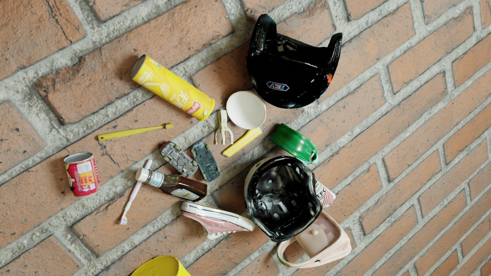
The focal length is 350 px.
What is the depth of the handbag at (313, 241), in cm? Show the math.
Opposite edges: (283, 264), (337, 222)
Real size across the view ≈ 23.3 cm
Size in pixels = √((337 − 283)² + (264 − 222)²) = 68 px
Distance = focal length × real size ÷ size in pixels = 350 × 23.3 ÷ 68 = 119.9 cm
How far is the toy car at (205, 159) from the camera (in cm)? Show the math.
Opposite edges: (196, 142), (214, 179)
Real size across the view ≈ 11.8 cm
Size in pixels = √((214 − 196)² + (179 − 142)²) = 41 px
Distance = focal length × real size ÷ size in pixels = 350 × 11.8 ÷ 41 = 100.7 cm
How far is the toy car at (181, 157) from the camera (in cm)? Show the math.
Opposite edges: (162, 144), (194, 173)
Real size across the view ≈ 11.7 cm
Size in pixels = √((194 − 162)² + (173 − 144)²) = 43 px
Distance = focal length × real size ÷ size in pixels = 350 × 11.7 ÷ 43 = 95.2 cm
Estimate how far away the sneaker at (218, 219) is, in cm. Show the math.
Opposite edges: (180, 209), (254, 228)
Real size across the view ≈ 22.4 cm
Size in pixels = √((254 − 180)² + (228 − 209)²) = 76 px
Distance = focal length × real size ÷ size in pixels = 350 × 22.4 ÷ 76 = 103.2 cm
